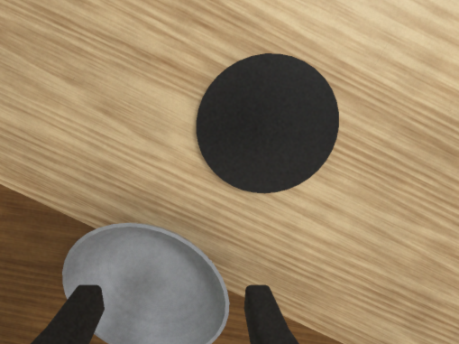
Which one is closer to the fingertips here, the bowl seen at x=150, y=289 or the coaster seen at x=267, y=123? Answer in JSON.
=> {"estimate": "coaster"}
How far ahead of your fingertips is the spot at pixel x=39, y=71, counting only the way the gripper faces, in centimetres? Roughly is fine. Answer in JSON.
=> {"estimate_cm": 13}
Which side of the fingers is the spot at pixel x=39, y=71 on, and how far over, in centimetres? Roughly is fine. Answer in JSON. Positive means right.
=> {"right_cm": -11}
